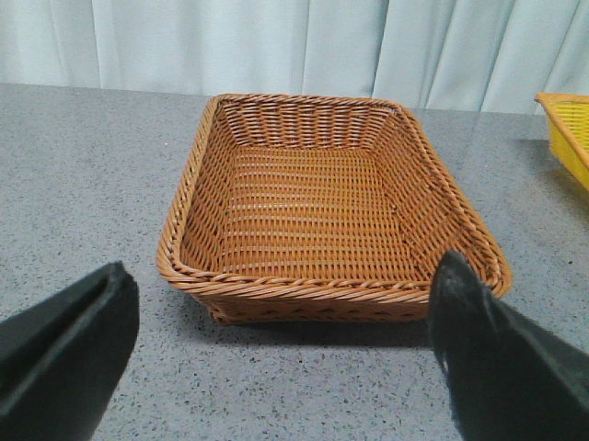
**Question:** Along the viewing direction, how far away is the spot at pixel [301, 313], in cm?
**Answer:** 31.6 centimetres.

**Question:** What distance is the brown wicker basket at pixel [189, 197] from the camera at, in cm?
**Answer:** 35.7 centimetres.

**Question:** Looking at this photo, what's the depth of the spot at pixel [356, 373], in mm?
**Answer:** 310 millimetres.

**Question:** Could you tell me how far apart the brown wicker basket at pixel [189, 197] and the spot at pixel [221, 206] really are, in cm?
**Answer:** 7.6 centimetres.

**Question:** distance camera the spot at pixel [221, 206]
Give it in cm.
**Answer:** 43.2 centimetres.

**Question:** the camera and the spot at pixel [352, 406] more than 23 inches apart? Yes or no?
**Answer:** No.

